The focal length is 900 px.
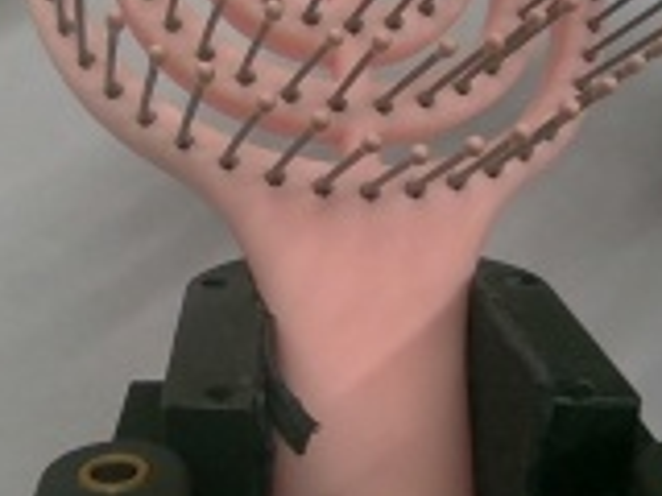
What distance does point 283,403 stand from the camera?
8.9 cm

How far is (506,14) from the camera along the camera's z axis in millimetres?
99

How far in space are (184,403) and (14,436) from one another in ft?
0.298

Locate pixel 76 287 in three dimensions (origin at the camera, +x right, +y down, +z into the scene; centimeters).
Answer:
(-4.9, 0.8, 16.9)

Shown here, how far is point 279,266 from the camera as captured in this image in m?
0.090

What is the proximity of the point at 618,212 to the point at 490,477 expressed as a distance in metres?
0.125

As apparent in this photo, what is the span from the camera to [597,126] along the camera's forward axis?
21.1 centimetres

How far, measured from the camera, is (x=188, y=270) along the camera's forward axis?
175 millimetres

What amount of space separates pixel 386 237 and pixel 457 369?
0.016 metres

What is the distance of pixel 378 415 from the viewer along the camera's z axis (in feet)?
0.295

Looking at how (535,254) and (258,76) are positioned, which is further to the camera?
(535,254)

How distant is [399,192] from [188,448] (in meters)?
0.034

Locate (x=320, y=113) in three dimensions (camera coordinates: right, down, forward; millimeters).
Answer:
(-1, -13, 88)

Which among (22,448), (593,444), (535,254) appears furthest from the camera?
(535,254)

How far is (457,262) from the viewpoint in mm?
95

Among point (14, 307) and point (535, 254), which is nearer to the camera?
point (14, 307)

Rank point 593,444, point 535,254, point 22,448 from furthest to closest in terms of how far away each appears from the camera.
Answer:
1. point 535,254
2. point 22,448
3. point 593,444

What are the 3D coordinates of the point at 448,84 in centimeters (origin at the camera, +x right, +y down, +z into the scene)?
(1.2, -1.6, 9.4)

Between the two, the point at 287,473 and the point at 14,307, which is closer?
the point at 287,473

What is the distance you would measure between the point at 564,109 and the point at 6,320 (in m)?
0.111

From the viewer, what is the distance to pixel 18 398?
0.510 feet

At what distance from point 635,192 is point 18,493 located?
0.143m

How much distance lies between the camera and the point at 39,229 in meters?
0.174
